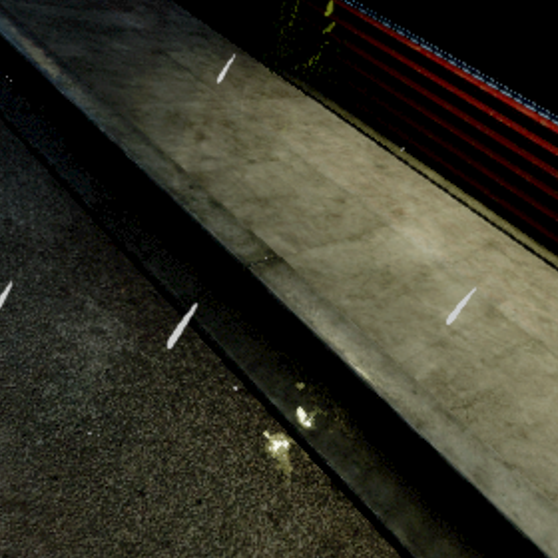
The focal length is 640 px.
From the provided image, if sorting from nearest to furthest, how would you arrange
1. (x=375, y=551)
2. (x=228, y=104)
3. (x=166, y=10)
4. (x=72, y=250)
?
1. (x=375, y=551)
2. (x=72, y=250)
3. (x=228, y=104)
4. (x=166, y=10)

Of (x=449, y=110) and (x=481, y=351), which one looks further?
(x=449, y=110)

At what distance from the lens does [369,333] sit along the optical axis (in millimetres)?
3847

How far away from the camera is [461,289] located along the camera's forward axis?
15.3 ft

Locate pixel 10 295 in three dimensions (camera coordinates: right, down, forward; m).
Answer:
(-1.46, 0.09, 3.41)

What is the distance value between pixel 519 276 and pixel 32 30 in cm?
472

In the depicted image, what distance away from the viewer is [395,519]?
3102 mm

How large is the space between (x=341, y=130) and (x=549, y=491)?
158 inches

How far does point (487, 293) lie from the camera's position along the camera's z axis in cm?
475

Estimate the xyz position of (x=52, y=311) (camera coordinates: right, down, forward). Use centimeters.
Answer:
(-123, 17, 343)

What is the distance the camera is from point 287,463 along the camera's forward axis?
10.6 ft

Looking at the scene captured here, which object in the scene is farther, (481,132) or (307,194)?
(481,132)

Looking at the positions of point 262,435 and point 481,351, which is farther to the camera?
point 481,351

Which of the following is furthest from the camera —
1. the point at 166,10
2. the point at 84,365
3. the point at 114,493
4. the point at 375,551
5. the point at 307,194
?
the point at 166,10

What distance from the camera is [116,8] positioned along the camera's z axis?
6.88 m

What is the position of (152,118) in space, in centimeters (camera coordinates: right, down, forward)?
(-103, -131, 507)

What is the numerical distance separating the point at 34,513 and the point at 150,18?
19.4ft

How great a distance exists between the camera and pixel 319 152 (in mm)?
5721

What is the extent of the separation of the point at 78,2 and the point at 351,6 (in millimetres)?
2929

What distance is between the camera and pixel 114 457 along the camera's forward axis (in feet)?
9.46

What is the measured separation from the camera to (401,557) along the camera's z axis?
304 cm

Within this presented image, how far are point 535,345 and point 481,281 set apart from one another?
66cm

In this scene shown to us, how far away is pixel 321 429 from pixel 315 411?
116mm
